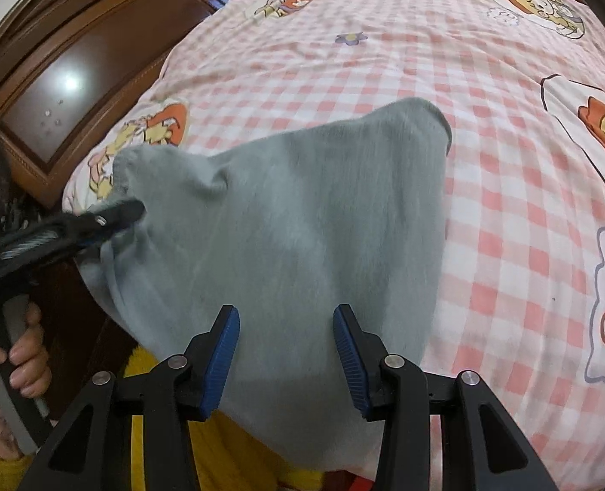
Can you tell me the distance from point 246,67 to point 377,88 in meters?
0.225

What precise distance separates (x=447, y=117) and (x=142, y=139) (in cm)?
39.2

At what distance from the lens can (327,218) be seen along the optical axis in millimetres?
145

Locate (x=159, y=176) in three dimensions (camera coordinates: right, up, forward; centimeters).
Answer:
(-11.9, 5.8, 19.3)

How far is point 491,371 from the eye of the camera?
0.098 meters

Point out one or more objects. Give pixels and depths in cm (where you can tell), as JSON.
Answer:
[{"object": "pants", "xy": [295, 213], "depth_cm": 15.2}, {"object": "dark wooden wardrobe", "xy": [72, 63]}]

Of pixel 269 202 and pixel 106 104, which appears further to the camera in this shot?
pixel 106 104

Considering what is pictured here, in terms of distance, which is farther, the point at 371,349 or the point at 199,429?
the point at 199,429

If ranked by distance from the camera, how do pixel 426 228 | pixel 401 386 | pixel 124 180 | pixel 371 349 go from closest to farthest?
1. pixel 401 386
2. pixel 371 349
3. pixel 426 228
4. pixel 124 180

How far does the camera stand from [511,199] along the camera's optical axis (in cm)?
13.2

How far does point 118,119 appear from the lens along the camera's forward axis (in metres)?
0.424

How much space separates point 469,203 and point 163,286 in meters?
0.216

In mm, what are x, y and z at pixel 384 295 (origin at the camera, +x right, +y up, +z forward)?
(39, -24, 120)

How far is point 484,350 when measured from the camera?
0.104 meters

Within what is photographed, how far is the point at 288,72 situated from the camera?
29.0 cm

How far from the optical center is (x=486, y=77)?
0.195 meters

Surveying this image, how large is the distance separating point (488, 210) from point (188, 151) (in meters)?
0.282

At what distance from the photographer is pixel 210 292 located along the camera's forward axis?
15.7 centimetres
